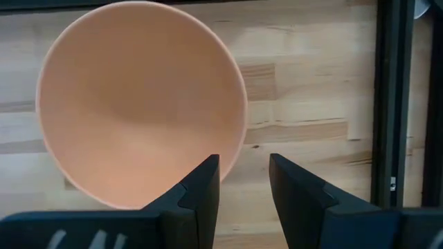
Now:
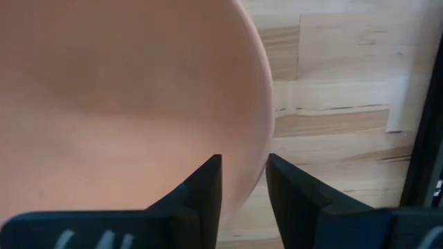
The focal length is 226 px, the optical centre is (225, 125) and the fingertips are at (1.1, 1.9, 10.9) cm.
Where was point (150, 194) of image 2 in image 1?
[162, 185]
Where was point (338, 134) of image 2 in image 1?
[310, 141]
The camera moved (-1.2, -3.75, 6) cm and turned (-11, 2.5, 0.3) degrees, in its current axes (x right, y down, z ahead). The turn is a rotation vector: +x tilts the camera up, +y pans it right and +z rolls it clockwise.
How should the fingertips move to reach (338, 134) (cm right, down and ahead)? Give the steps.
Same point in image 1: (310, 141)
Lens distortion: small
Without the rotation = (310, 141) rotated by (11, -2.5, -0.3) degrees = (299, 97)
Parallax in x = 299 - 338 = -39 px
Pixels from centre = 299 - 225 = 74 px
Depth = (focal length × move right - pixels from centre × move ahead) / parallax = (226 × (-1.2) - 74 × 6) / (-39) = (-271.2 - 444) / (-39) = -715.2 / (-39) = 18.3 cm
Right of the camera ≈ 9.3 cm
Down from the camera ≈ 0.7 cm
From the fingertips = (right, down, depth) - fingertips = (9.3, 0.7, 18.3) - (1.1, 1.9, 10.9) = (8.2, -1.2, 7.4) cm
Between the fingers? no
